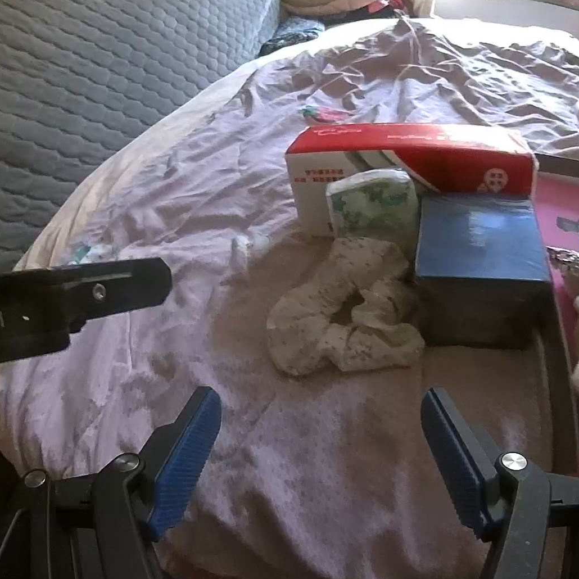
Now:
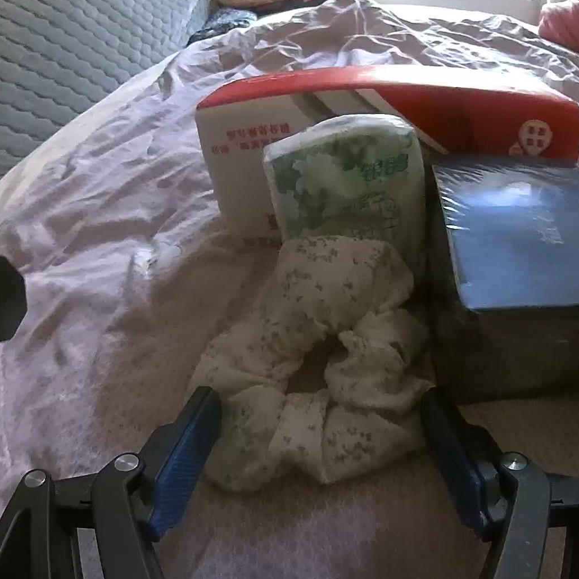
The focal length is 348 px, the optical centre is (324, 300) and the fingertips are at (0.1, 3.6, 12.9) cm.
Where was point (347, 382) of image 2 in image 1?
[360, 314]
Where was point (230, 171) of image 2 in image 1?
[306, 194]
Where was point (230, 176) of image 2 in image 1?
[306, 197]
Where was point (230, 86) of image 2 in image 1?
[305, 133]
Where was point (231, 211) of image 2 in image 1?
[305, 218]
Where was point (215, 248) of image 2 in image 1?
[293, 240]
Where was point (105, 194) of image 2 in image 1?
[207, 194]
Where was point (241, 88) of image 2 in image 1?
[314, 140]
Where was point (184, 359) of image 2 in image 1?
[269, 304]
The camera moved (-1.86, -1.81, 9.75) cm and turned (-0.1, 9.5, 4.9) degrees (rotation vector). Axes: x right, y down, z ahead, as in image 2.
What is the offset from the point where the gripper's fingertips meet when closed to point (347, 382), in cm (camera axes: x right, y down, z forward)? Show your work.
Same point in image 1: (360, 314)
Lens distortion: small
With the camera's turn undone = (360, 314) rotated by (0.1, -9.5, -4.9) degrees = (303, 313)
Disparity in y = 313 - 382 = -69 px
Pixels from centre = 313 - 300 = 13 px
Depth = (focal length * move down - pixels from centre * move ahead) / disparity = (348 * (-1.81) - 13 * 9.75) / (-69) = (-629.88 - 126.75) / (-69) = -756.63 / (-69) = 11.0 cm
Right of the camera = (x - centre x) * depth / focal length = (347 - 324) * 11.0 / 348 = 0.7 cm
Down from the camera = (y - centre y) * depth / focal length = (382 - 300) * 11.0 / 348 = 2.6 cm
From the fingertips = (right, down, depth) - fingertips = (0.7, 2.6, 11.0) - (0.1, 3.6, 12.9) = (0.6, -1.0, -1.9) cm
Between the fingers? maybe
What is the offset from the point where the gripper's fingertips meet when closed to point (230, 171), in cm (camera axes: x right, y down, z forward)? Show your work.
Same point in image 1: (306, 194)
Lens distortion: too large to triangulate
Estimated depth ≈ 14.7 cm
Right of the camera ≈ -4.3 cm
Down from the camera ≈ -5.9 cm
From the fingertips = (right, down, depth) - fingertips = (-4.3, -5.9, 14.7) - (0.1, 3.6, 12.9) = (-4.4, -9.5, 1.8) cm
Between the fingers? no
